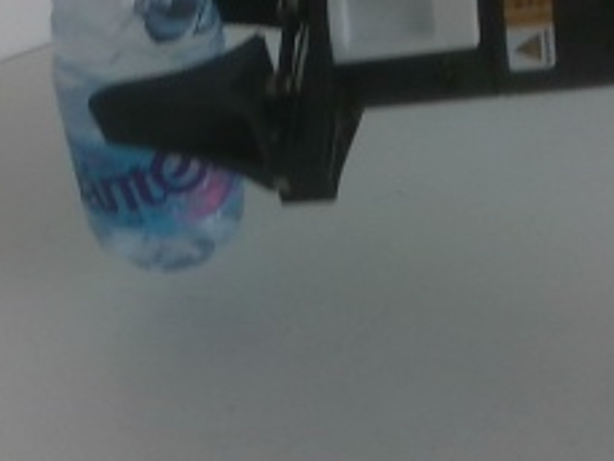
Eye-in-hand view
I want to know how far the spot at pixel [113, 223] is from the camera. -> 43.3 cm
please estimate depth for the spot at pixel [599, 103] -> 60.4 cm
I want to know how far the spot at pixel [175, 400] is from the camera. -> 48.2 cm
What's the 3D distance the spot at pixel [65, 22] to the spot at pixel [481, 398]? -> 21.2 cm
